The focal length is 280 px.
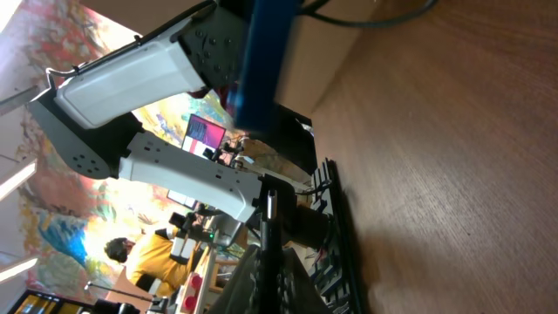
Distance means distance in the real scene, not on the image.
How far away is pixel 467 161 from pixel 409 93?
196mm

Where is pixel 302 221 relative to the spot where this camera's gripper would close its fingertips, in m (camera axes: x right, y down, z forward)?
(0.042, 0.070, 0.368)

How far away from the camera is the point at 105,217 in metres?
3.53

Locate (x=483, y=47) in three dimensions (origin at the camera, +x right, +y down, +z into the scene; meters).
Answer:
(0.266, -0.140, 0.360)

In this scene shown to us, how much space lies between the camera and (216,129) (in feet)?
9.04

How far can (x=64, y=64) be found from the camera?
267.8 centimetres

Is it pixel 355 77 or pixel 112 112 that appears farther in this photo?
pixel 355 77

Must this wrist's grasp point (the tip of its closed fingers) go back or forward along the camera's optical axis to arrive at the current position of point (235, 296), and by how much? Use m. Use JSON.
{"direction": "back", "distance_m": 0.034}

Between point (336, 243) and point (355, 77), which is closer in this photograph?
point (336, 243)

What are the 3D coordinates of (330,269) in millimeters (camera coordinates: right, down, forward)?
(81, 170, 426)

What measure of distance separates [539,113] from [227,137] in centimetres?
264.3

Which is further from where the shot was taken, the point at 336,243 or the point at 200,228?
the point at 200,228

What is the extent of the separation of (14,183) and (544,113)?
13.729ft

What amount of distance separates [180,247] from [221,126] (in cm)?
132.0

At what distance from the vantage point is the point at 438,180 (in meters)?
0.34

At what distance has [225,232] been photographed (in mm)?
1841

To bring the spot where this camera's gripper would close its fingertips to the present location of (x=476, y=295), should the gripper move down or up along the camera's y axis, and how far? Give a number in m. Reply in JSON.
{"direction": "down", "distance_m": 0.089}

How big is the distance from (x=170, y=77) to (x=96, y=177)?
7.55 inches

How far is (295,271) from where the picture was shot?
7.3 centimetres

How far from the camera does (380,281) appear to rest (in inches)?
14.40

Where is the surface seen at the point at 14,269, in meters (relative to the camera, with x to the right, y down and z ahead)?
(-3.436, 1.484, 3.686)

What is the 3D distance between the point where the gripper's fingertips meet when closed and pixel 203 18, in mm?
220

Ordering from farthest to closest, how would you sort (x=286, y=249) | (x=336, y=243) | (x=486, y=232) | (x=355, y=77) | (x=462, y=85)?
(x=355, y=77) > (x=336, y=243) > (x=462, y=85) > (x=486, y=232) > (x=286, y=249)

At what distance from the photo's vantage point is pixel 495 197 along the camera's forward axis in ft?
0.89

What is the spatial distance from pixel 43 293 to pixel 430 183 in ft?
18.36

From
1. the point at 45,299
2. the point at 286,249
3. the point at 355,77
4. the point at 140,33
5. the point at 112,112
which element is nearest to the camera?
the point at 286,249

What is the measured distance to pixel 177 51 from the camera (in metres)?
0.26
